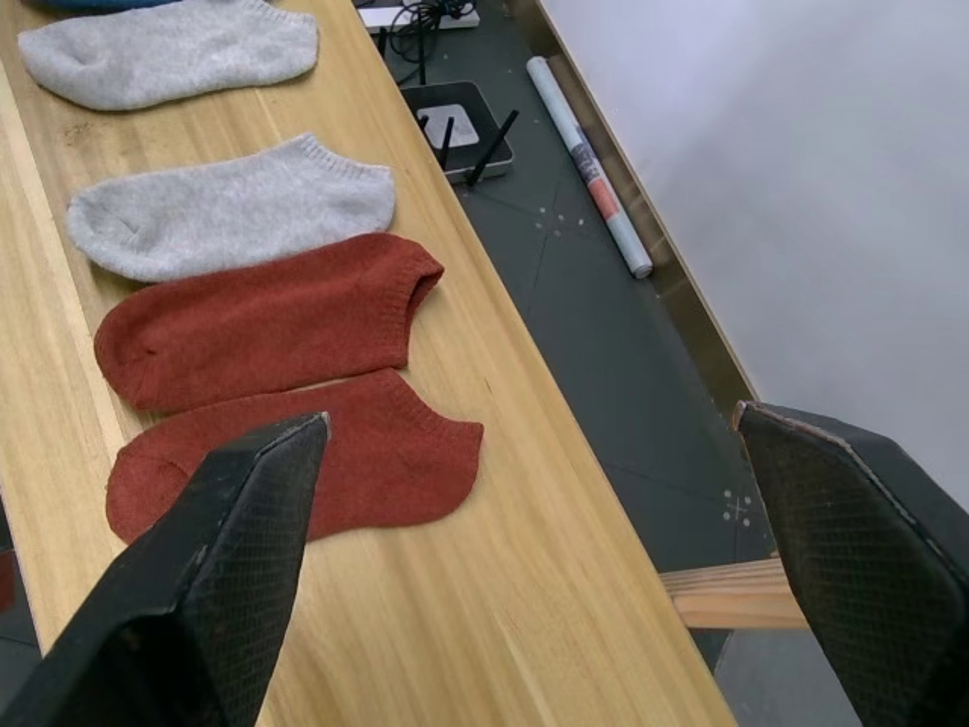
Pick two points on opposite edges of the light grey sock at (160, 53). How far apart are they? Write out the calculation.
Actual span ≈ 19.4 cm
Edge pixels: (31, 75), (315, 28)
Span in the image = sqrt((315 - 31)^2 + (75 - 28)^2) = 288 px
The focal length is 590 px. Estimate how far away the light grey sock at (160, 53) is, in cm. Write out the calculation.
Distance = focal length * actual span / span in the image = 590 * 19.4 / 288 = 39.7 cm
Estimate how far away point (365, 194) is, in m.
0.411
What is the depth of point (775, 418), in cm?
9.3
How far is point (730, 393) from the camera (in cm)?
125.6
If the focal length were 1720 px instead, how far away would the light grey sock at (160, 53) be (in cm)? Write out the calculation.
Distance = focal length * actual span / span in the image = 1720 * 19.4 / 288 = 115.9 cm
